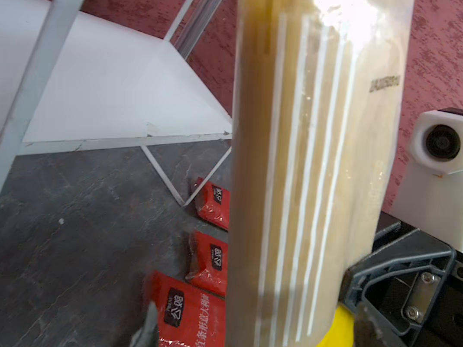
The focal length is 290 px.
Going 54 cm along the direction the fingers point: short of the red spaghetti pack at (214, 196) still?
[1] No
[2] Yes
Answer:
1
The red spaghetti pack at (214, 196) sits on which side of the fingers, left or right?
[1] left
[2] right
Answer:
1
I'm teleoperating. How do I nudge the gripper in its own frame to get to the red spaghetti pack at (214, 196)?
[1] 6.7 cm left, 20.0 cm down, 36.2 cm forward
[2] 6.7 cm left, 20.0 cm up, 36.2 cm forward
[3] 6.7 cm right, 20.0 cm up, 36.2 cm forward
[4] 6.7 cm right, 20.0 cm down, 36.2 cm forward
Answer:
1
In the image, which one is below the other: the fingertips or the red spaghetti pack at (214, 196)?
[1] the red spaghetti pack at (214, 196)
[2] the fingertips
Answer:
2
